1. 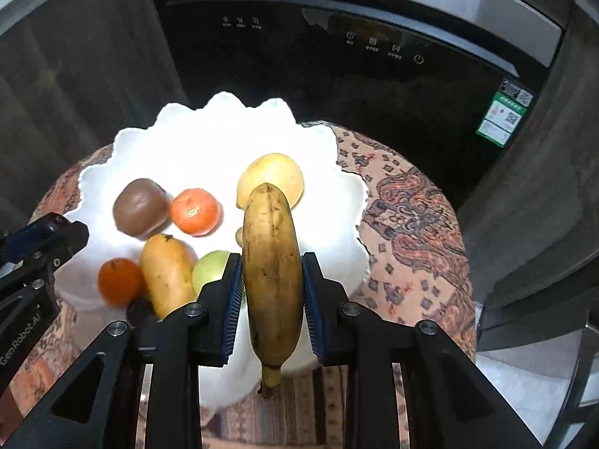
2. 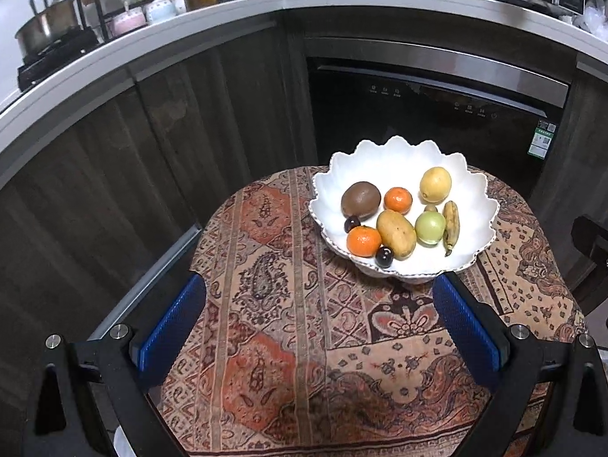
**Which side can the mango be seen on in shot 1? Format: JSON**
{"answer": "left"}

